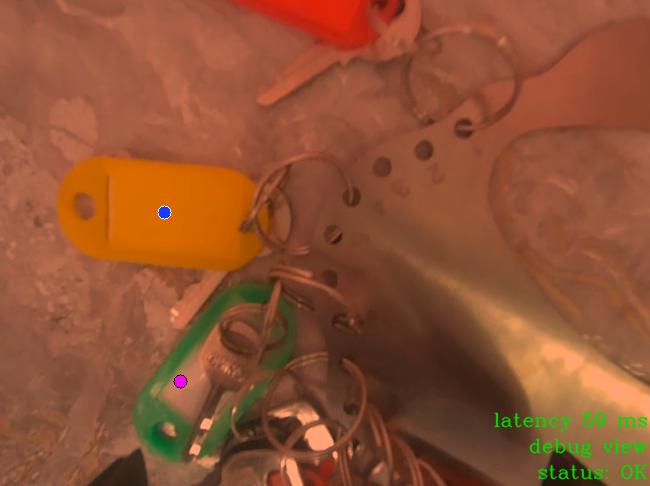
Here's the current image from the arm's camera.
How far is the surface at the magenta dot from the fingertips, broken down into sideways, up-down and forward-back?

left: 3.8 cm, then up: 1.0 cm, then forward: 1.7 cm

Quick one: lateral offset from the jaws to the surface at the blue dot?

left: 3.9 cm

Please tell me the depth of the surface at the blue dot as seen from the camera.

approx. 9.8 cm

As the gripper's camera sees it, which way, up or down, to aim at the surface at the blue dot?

up

